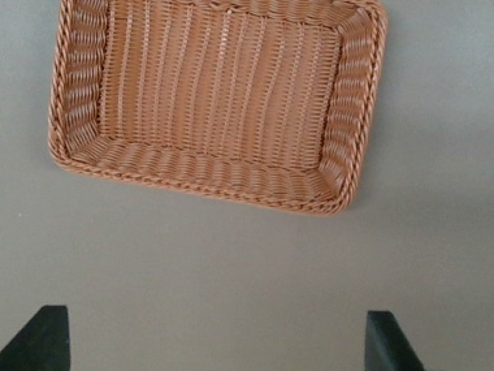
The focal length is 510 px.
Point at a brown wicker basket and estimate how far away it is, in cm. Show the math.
Position in the image: (78, 64)
Edge pixels: (55, 52), (373, 109)
Size in the image = √((373 - 55)² + (109 - 52)²) = 323 px
Physical size ≈ 34.5 cm
Distance from the camera = focal length × physical size / size in the image = 510 × 34.5 / 323 = 54.5 cm
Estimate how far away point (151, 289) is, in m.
0.64
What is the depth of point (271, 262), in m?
0.63
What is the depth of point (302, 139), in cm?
60.7
